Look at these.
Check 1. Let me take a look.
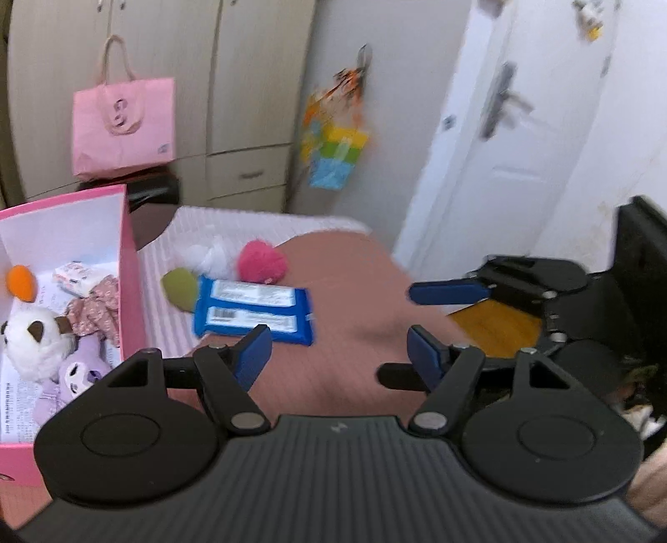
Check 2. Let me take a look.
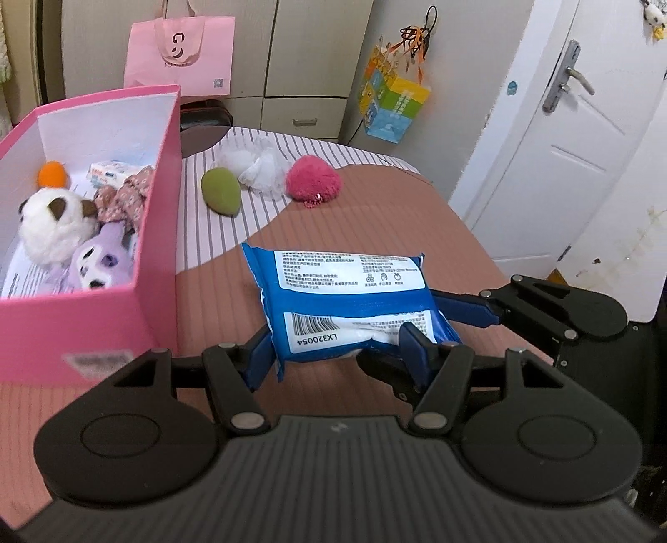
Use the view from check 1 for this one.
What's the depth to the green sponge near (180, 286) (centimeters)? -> 30.6 cm
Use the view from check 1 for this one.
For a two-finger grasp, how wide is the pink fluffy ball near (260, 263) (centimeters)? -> 6.2 cm
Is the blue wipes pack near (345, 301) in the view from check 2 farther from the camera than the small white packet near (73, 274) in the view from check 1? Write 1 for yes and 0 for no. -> 0
